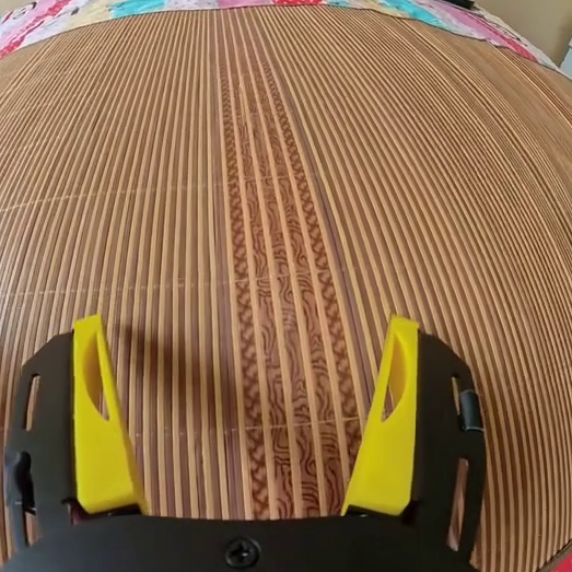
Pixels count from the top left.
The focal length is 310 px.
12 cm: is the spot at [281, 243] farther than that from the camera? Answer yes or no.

Yes.

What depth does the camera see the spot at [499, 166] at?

About 31.2 cm.

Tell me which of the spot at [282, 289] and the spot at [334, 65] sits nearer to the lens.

The spot at [282, 289].

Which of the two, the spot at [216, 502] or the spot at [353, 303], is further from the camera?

The spot at [353, 303].

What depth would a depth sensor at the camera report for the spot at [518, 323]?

About 21.7 cm.

